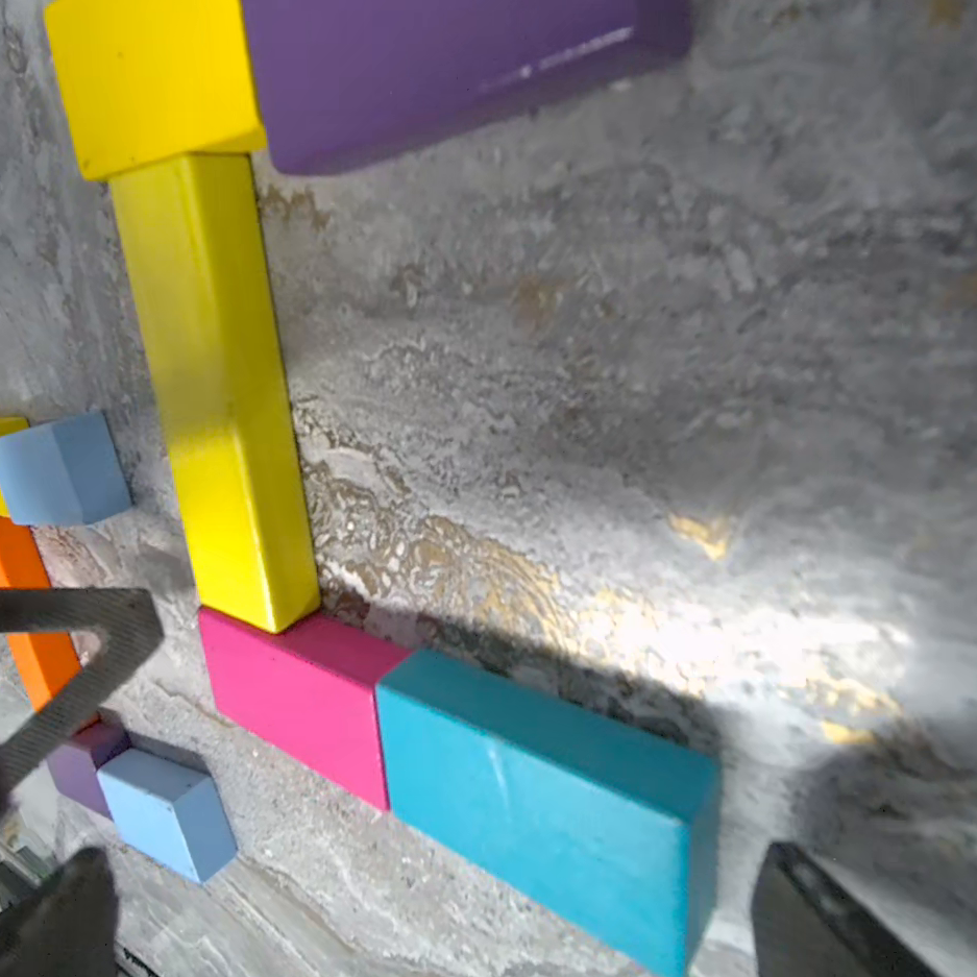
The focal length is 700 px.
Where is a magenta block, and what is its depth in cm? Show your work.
Position in the image: (295, 682)
Edge pixels: (278, 746), (332, 619)
Size in pixels = sqrt((332 - 278)^2 + (746 - 619)^2) = 138 px
Actual size ≈ 3.2 cm
Distance = focal length * actual size / size in pixels = 700 * 3.2 / 138 = 16.2 cm
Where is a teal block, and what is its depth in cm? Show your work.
Position in the image: (538, 786)
Edge pixels: (505, 881), (590, 712)
Size in pixels = sqrt((590 - 505)^2 + (881 - 712)^2) = 189 px
Actual size ≈ 3.3 cm
Distance = focal length * actual size / size in pixels = 700 * 3.3 / 189 = 12.2 cm
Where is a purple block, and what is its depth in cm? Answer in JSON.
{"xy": [441, 4], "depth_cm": 8.4}
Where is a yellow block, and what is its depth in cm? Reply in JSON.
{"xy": [191, 235], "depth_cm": 13.0}
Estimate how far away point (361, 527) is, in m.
0.145
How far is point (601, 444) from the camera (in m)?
0.105
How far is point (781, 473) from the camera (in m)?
0.089
